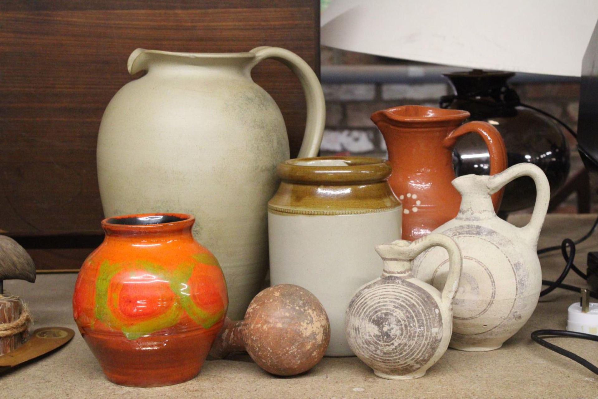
Range to the orange glazed vase located at column 149, row 300?
106.0 cm
What's the as-the-crow-flies distance from the orange glazed vase located at column 149, row 300 to the brown glazed jar rim located at column 335, row 171?
25.8 cm
I'm wondering how far pixel column 112, row 115 is from pixel column 104, row 74.
25.6 cm
